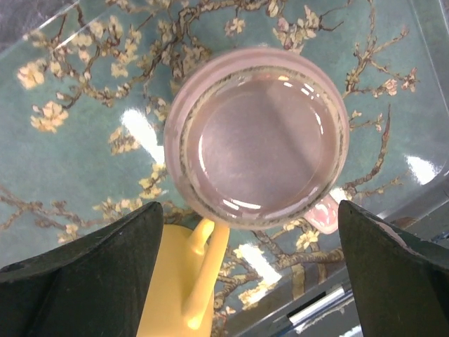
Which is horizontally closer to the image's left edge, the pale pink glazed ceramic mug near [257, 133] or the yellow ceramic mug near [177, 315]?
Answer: the yellow ceramic mug
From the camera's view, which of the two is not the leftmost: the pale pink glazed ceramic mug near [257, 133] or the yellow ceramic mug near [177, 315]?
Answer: the pale pink glazed ceramic mug
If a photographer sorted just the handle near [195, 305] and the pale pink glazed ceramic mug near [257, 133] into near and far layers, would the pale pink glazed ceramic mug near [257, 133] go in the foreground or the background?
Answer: the foreground
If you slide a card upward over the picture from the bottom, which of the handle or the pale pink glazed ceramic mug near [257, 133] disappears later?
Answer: the pale pink glazed ceramic mug
